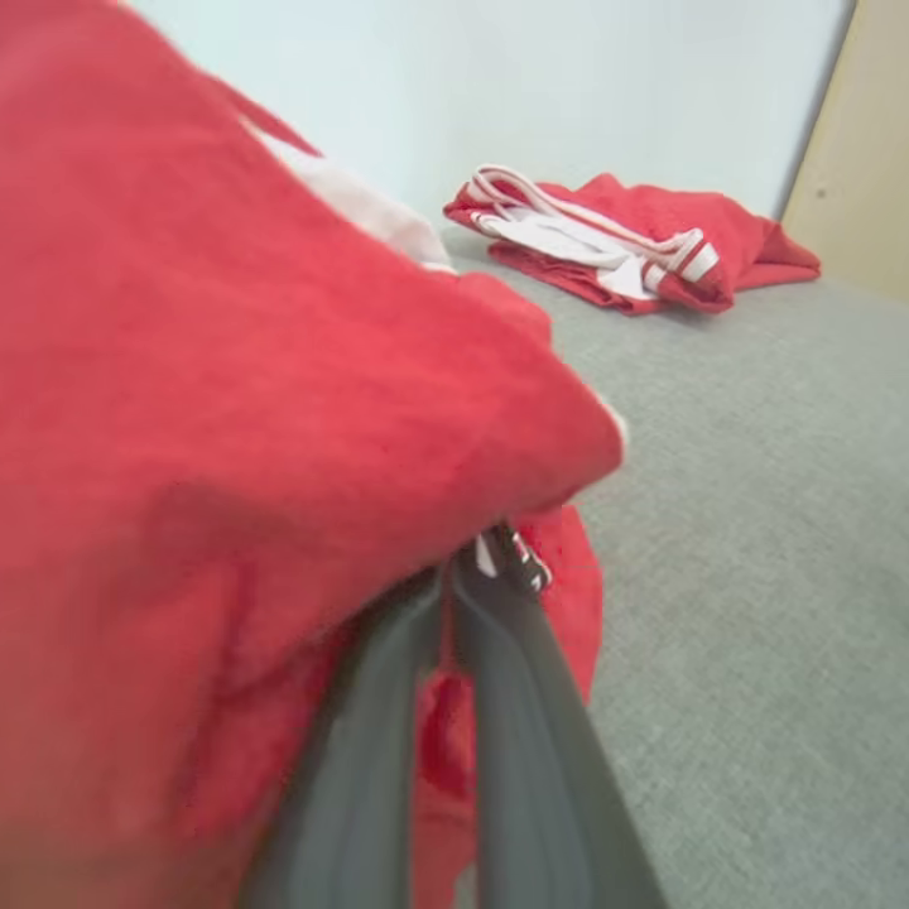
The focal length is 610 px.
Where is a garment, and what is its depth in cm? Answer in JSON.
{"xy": [645, 248], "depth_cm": 31.0}
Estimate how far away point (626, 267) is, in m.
0.314
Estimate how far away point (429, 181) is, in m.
0.589
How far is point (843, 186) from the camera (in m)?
1.033
